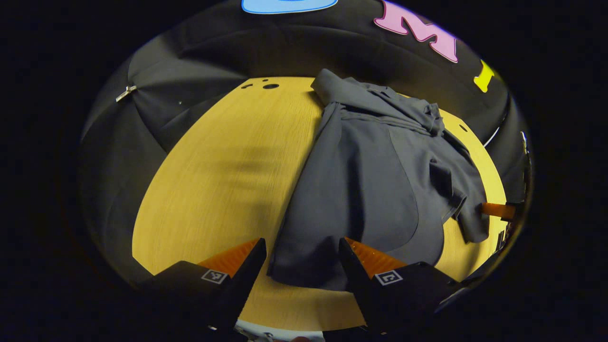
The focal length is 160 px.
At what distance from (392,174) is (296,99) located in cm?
30.8

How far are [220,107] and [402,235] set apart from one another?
1.710ft

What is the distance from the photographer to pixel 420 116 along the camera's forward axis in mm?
280

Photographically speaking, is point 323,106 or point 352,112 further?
point 323,106

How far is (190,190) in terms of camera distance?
0.186 m

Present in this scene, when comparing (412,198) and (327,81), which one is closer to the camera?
(412,198)

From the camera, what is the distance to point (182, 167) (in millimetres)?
214

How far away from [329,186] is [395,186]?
0.322 feet

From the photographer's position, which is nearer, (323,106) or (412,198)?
(412,198)

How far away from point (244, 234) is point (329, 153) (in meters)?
0.170

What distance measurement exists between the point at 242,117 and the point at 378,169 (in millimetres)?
303

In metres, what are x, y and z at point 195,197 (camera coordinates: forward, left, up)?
(0.178, 0.157, -0.039)

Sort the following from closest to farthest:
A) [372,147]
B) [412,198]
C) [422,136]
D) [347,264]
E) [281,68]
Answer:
[347,264] < [412,198] < [372,147] < [422,136] < [281,68]

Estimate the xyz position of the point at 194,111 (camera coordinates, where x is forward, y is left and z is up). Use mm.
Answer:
(491, 482, 314)

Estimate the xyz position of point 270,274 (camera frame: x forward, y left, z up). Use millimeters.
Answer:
(126, 36, -121)

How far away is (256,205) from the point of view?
17.6 centimetres

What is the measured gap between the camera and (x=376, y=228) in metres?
0.154

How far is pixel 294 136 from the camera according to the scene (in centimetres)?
25.6

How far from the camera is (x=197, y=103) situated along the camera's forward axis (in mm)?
475

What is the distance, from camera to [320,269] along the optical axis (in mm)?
129

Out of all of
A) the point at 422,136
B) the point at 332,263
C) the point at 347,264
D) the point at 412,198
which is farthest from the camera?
the point at 422,136

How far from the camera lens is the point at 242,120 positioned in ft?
0.964

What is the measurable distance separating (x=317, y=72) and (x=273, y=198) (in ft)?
1.825
